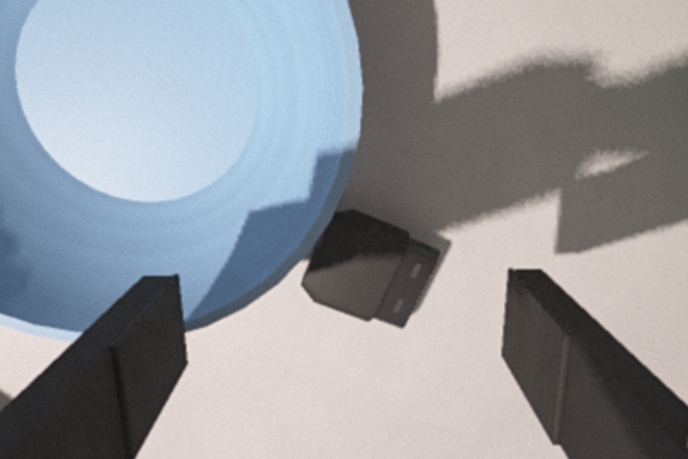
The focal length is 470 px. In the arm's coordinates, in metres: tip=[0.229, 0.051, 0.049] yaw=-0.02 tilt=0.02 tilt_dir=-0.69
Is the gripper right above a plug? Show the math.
Plug: pixel (369, 269)
Spot straight below the gripper: (344, 264)
Offset right in the picture ~ 0.008 m
Offset up in the picture ~ -0.002 m
Picture right, in the arm's axes = (cos(yaw), sin(yaw)) = (cos(-0.02), sin(-0.02)) = (1.000, -0.020)
Picture up, in the arm's axes = (-sin(yaw), cos(yaw)) = (0.020, 1.000)
Move = offset right * picture right + offset up * picture up = 0.008 * (1.000, -0.020) + (-0.002) * (0.020, 1.000) = (0.008, -0.002) m
New position = tip + move = (0.229, 0.051) + (0.008, -0.002) = (0.237, 0.049) m
Length of the move = sqrt(0.008**2 + (-0.002)**2) = 0.008 m
Lined up (within 0.02 m)? 0.008 < 0.02, so yes
